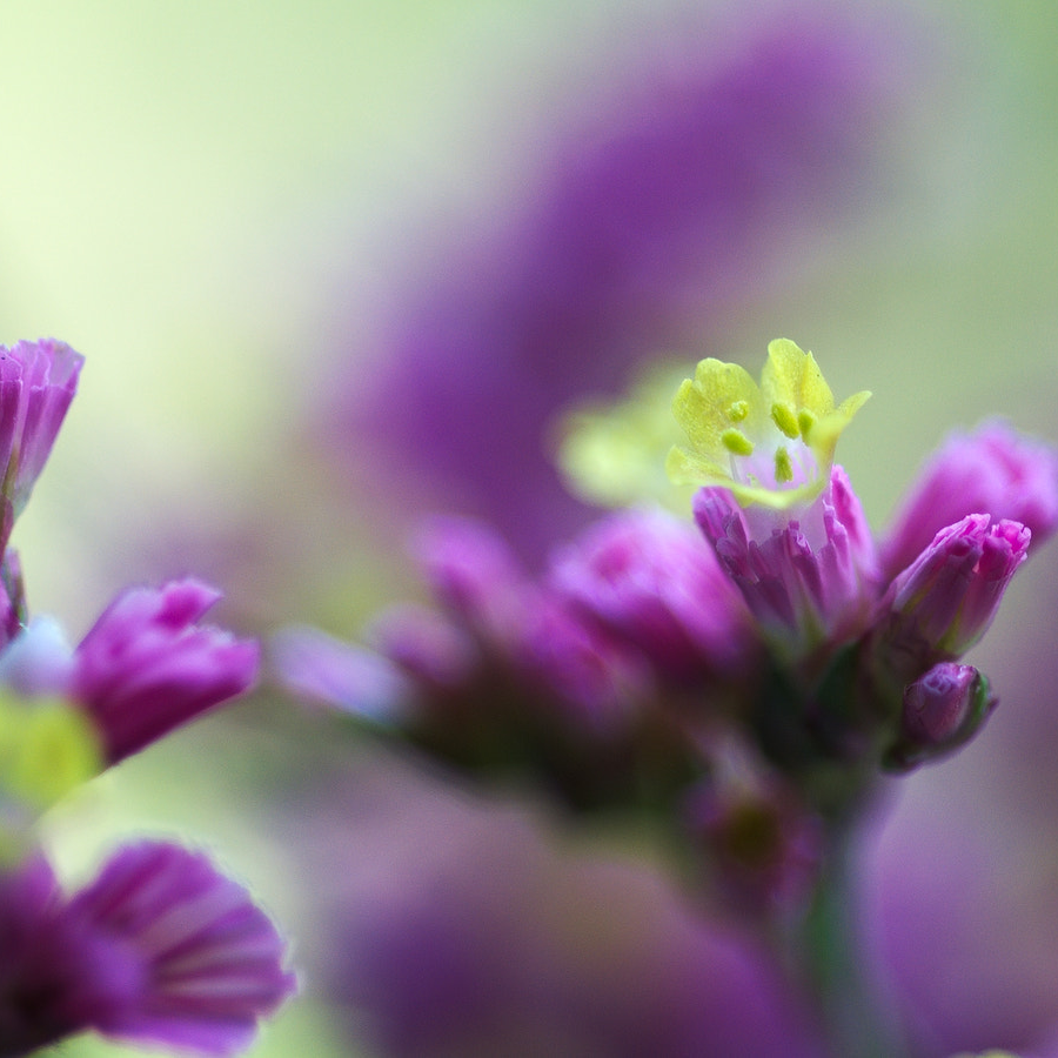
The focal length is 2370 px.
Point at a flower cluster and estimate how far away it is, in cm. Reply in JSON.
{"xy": [716, 634], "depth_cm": 9.2}
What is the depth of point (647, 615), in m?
0.091
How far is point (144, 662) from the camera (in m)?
0.077
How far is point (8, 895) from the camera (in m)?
0.074
